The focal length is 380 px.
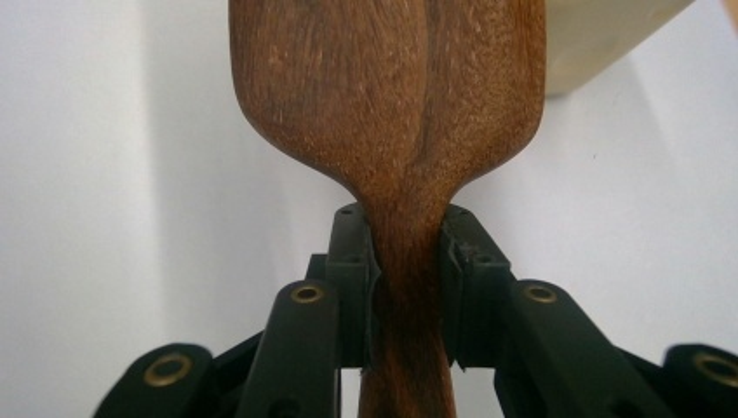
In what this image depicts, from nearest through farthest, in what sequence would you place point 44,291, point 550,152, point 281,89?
1. point 281,89
2. point 44,291
3. point 550,152

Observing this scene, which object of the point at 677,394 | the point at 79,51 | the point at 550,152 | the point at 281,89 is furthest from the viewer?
the point at 550,152

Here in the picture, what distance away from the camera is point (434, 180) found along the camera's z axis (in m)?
0.084

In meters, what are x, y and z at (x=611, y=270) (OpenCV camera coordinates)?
(0.134, 0.034, 0.207)

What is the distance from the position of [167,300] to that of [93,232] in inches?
1.73

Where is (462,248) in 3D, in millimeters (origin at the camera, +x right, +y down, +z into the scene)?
(19, 8, 75)

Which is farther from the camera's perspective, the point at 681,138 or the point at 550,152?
the point at 681,138

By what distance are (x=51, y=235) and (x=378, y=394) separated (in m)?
0.159

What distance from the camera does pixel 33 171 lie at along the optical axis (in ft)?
0.536

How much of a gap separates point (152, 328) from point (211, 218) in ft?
0.169

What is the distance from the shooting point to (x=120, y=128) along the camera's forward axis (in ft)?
0.577

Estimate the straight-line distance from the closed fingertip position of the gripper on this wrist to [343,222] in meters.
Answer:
0.028

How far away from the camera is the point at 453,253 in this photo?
77 millimetres

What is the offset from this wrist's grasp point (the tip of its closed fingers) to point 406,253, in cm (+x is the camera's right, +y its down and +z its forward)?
(-0.1, 0.3, -3.0)

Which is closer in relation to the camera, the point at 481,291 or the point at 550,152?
the point at 481,291

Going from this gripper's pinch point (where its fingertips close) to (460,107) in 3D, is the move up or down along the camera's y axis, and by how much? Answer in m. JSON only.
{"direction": "up", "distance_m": 0.029}

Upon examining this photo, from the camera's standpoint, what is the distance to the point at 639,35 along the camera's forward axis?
0.174m

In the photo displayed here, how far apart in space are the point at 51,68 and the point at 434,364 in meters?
0.214

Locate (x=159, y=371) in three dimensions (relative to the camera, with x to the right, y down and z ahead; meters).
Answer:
(-0.030, 0.023, 0.053)

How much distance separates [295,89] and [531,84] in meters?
0.053

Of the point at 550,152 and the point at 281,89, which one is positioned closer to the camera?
the point at 281,89

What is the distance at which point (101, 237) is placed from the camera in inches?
6.36

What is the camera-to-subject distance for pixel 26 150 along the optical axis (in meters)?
0.165

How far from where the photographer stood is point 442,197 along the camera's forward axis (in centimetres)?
8.5

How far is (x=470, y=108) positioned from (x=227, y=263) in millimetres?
130

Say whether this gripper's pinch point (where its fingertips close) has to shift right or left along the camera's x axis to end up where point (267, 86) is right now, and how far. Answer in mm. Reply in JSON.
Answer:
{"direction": "left", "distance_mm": 30}

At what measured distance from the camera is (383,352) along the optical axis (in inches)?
3.17
